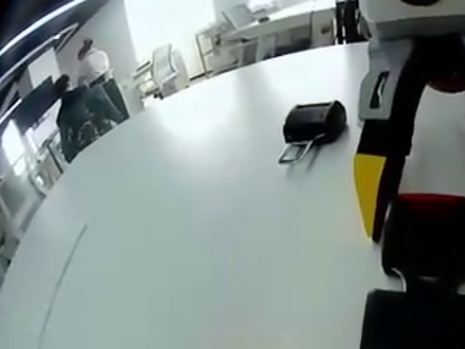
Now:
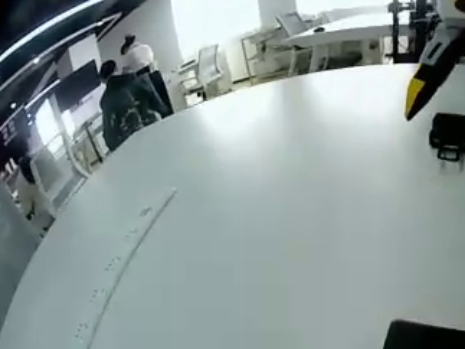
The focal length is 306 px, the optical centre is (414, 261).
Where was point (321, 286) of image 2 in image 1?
[155, 319]
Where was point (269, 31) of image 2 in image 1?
[223, 24]
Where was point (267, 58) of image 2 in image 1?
[222, 51]
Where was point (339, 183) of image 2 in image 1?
[193, 202]
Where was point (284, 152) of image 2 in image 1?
[166, 170]
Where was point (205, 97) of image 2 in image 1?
[161, 97]
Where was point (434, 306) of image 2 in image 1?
[231, 342]
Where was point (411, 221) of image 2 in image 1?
[236, 240]
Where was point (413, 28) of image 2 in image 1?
[339, 9]
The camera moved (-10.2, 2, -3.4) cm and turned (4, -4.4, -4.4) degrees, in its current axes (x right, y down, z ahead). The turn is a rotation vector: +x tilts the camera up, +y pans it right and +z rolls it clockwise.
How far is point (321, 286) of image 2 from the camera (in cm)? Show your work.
Same point in image 1: (155, 319)
Lens distortion: too large to triangulate
Depth: about 18.7 cm
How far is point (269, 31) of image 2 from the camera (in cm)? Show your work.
Same point in image 1: (223, 24)
Lens distortion: too large to triangulate
Depth: about 286.7 cm
